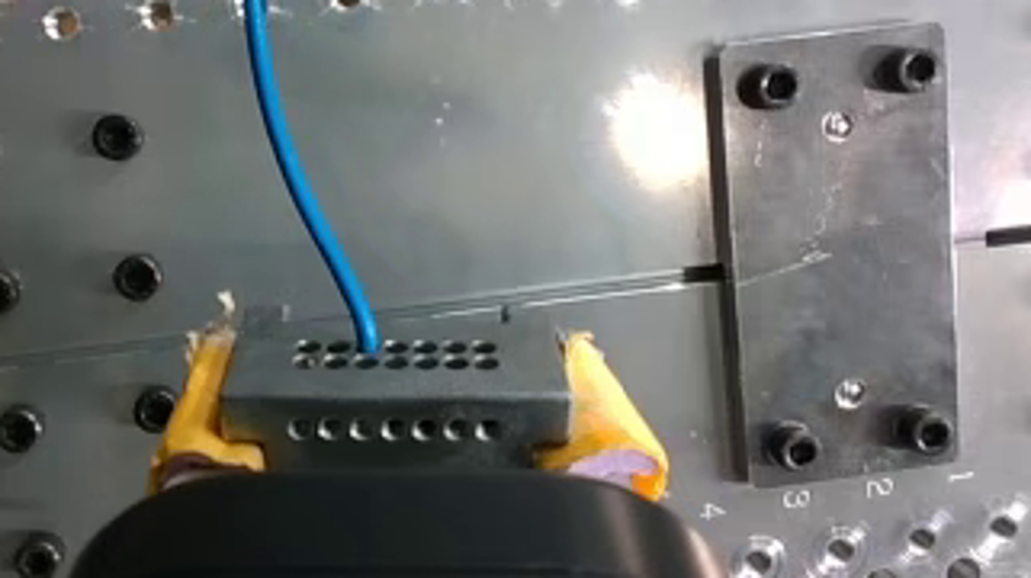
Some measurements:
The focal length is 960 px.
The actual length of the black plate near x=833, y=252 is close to 9.9 centimeters.
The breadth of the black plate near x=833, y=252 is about 5.0 centimeters.
